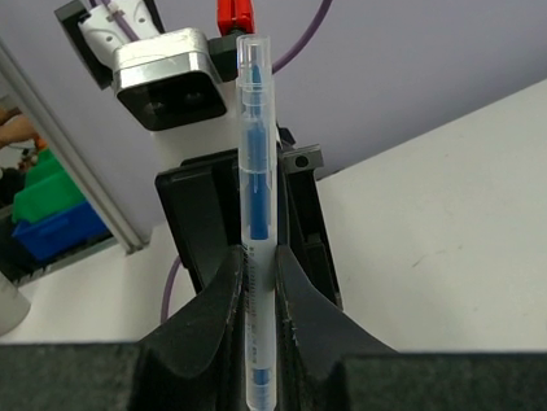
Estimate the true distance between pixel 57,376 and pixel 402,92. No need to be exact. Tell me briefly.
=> approx 0.84 metres
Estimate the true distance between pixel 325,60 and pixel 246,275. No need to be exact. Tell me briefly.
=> approx 0.70 metres
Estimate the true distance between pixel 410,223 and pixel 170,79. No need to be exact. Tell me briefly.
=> approx 0.51 metres
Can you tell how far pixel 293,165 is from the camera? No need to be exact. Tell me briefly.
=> Somewhere near 0.24 metres.
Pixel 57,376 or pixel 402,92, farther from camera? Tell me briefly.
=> My answer is pixel 402,92.
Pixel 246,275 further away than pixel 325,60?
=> no
